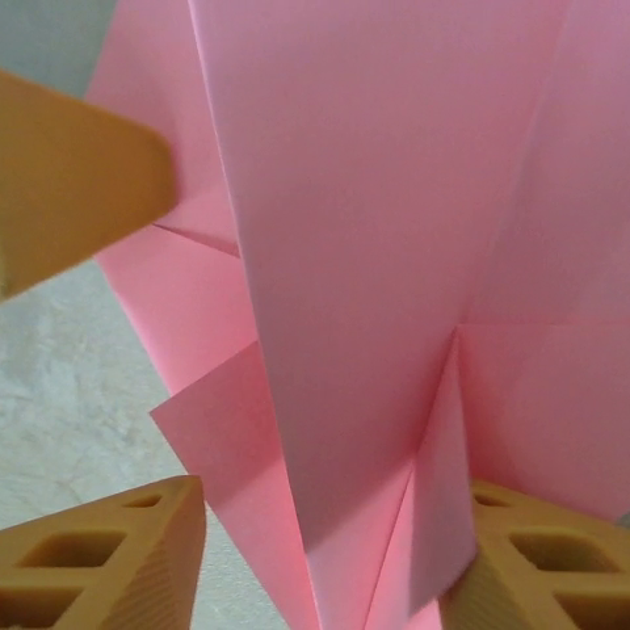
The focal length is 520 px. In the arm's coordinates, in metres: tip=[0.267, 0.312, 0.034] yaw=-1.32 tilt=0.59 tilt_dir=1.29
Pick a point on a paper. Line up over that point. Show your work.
Paper: pixel (505, 171)
Spot straight below the gripper: (348, 471)
Offset right in the picture ≈ 0.025 m
Offset up in the picture ≈ 0.059 m
Picture right, in the arm's axes = (cos(yaw), sin(yaw)) = (cos(-1.32), sin(-1.32)) = (0.248, -0.969)
Picture up, in the arm's axes = (-sin(yaw), cos(yaw)) = (0.969, 0.248)
Move = offset right * picture right + offset up * picture up = 0.025 * (0.248, -0.969) + 0.059 * (0.969, 0.248) = (0.063, -0.010) m
Target = tip + move = (0.267, 0.312) + (0.063, -0.010) = (0.330, 0.302) m
Length of the move = sqrt(0.063^2 + (-0.010)^2) = 0.064 m
Already lined up (within 0.02 m)? 0.064 >= 0.02, so no
